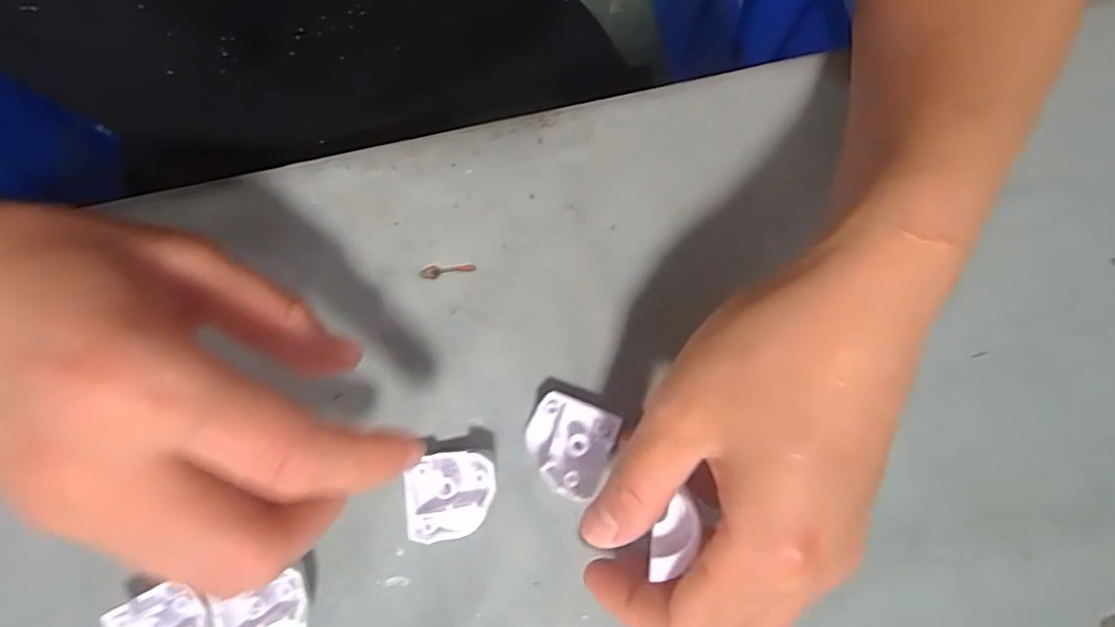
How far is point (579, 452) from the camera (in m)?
0.213
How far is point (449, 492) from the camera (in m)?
0.208
